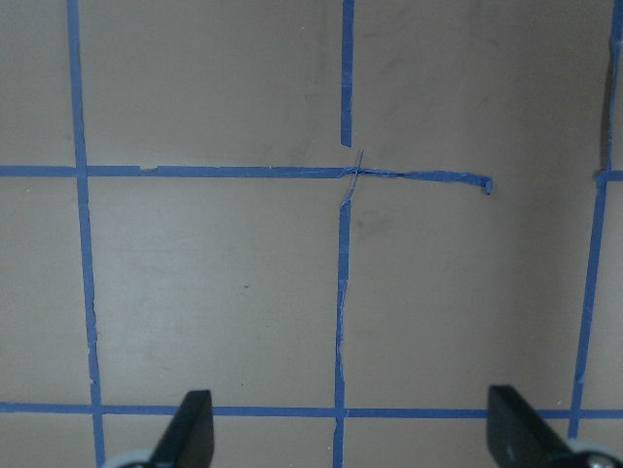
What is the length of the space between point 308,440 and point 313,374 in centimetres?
7.2

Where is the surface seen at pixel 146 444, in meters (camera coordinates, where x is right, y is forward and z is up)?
(-0.172, 0.466, -0.217)

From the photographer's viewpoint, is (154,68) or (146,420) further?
(146,420)

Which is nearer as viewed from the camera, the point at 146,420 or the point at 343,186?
the point at 343,186

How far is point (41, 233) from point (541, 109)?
478mm

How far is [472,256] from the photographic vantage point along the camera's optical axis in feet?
1.414

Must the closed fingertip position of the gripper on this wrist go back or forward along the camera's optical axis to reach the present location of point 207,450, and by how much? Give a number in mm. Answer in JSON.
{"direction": "back", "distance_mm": 22}

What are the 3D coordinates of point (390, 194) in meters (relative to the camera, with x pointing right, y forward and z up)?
(0.072, 0.422, 0.037)

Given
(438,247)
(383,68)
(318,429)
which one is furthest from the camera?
(318,429)

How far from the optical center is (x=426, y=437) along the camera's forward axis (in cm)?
46.2

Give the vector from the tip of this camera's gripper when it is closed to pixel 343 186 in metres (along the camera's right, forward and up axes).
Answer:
(0.016, 0.260, 0.102)

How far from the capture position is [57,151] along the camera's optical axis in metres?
0.415

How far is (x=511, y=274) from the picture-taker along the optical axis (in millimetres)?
434

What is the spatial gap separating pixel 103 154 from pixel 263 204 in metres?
0.153

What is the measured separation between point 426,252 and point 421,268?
1.7 cm

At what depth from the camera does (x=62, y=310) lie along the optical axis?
0.442 meters

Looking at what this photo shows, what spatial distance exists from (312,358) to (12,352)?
0.985 feet

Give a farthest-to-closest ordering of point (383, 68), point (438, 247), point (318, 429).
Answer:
point (318, 429) > point (438, 247) > point (383, 68)

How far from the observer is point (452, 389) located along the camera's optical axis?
45.3 cm

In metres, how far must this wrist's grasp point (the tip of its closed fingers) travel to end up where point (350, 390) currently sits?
0.311

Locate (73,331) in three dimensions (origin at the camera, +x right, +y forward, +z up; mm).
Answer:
(-236, 445, -95)

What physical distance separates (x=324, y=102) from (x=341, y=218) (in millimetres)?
107

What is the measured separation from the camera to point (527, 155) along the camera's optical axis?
0.415 meters

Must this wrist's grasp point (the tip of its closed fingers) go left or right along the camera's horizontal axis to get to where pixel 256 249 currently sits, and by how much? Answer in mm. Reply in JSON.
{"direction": "left", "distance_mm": 66}

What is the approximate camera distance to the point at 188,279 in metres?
0.436

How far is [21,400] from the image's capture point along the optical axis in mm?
458

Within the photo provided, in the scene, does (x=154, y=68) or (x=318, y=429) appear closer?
(x=154, y=68)
